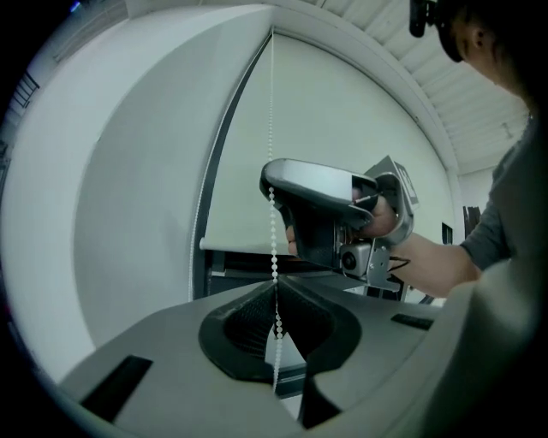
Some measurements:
Input: What's the z-distance of the spot at <235, 162> from the camera? Roughly is fine.
Output: approx. 10 inches
Input: How far off is the spot at <235, 157> from the spot at <212, 184>? Roughly is fine.
Output: approx. 3 inches
Input: Depth reading at the spot at <366, 256>? Roughly is fine.
Output: approx. 4 inches
Input: How far does the camera sit from the spot at <223, 162>? Roughly is fine.
Output: approx. 10 inches
Input: the depth at the spot at <235, 144>? Roughly is fine.
Output: approx. 10 inches
Input: What's the depth of the spot at <237, 162> in this frame? Roughly is fine.
Output: approx. 10 inches
